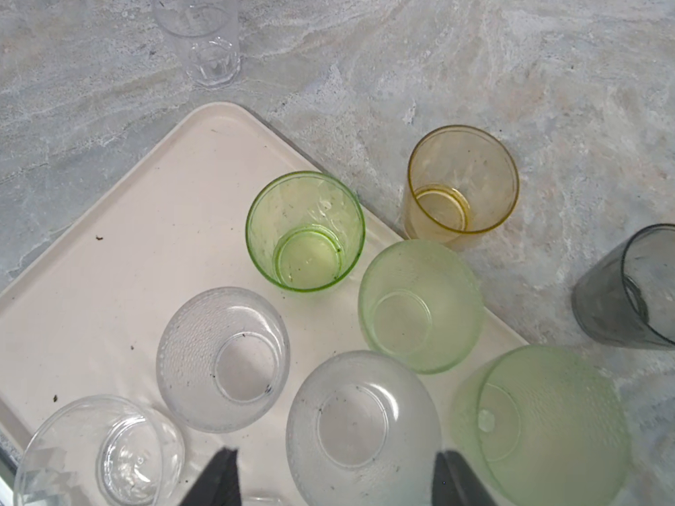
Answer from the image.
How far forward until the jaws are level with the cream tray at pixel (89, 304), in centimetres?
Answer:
That'd be 21.2 centimetres.
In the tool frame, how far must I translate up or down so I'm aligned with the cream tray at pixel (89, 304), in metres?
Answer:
It's 0.118 metres down.
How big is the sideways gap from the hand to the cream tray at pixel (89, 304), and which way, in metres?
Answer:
0.179 metres left or so.
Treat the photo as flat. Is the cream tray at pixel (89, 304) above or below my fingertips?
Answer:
The cream tray at pixel (89, 304) appears above the fingertips in the photo.
